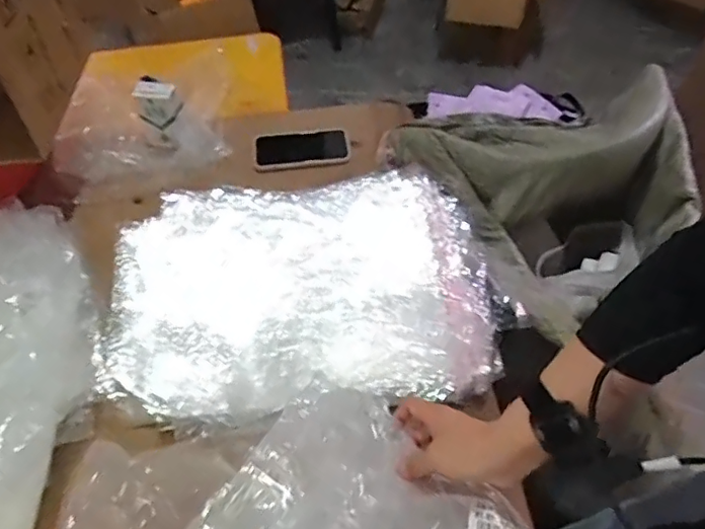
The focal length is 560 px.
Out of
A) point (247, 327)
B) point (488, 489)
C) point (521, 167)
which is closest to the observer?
point (488, 489)

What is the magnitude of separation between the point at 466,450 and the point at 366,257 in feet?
1.117

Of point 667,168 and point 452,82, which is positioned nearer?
point 667,168

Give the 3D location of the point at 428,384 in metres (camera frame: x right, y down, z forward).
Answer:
(0.090, 0.142, 0.668)

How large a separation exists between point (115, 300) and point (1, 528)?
0.283 metres

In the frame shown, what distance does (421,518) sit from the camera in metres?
0.505

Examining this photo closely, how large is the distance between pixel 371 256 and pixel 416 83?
1.213 meters

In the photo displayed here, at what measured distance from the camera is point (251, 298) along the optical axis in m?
0.726

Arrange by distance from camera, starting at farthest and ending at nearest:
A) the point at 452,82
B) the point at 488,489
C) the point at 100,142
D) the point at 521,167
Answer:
the point at 452,82 > the point at 100,142 > the point at 521,167 > the point at 488,489

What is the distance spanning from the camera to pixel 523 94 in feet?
3.543

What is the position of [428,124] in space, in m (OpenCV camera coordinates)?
(0.118, -0.216, 0.870)

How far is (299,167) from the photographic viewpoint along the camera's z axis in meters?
0.917

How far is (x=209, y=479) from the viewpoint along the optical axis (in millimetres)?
561

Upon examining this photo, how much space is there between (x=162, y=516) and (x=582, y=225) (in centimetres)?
78.2

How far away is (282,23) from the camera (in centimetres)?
190.0

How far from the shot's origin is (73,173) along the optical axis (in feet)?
2.949

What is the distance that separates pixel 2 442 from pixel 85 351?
14.4cm

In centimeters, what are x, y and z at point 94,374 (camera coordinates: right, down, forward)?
(-31.3, 13.3, 68.6)

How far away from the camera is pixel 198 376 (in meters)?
0.654

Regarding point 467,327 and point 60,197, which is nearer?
point 467,327

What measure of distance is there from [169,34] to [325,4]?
52.1cm

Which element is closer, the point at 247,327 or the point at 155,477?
the point at 155,477

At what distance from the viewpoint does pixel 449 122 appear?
88.3 cm
